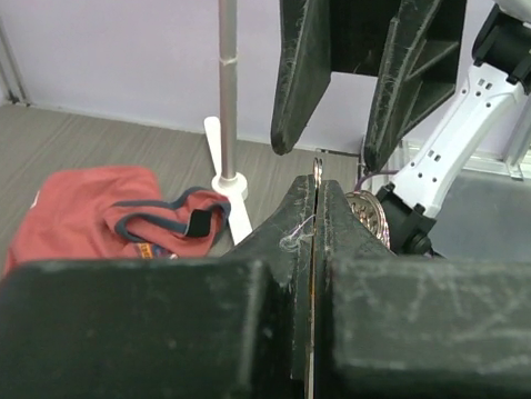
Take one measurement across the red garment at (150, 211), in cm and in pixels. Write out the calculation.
Real size ~ 28.0 cm
Opposite edges: (23, 222), (227, 205)
Apparent size = sqrt((227 - 23)**2 + (222 - 205)**2) = 205 px
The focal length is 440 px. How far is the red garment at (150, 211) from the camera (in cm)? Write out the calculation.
Distance from the camera = focal length * real size / apparent size = 440 * 28.0 / 205 = 60.1 cm
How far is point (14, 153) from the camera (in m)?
0.735
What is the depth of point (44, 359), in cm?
3.0
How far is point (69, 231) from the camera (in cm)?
58.4
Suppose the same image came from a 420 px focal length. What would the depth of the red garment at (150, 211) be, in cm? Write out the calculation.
Distance from the camera = focal length * real size / apparent size = 420 * 28.0 / 205 = 57.4 cm
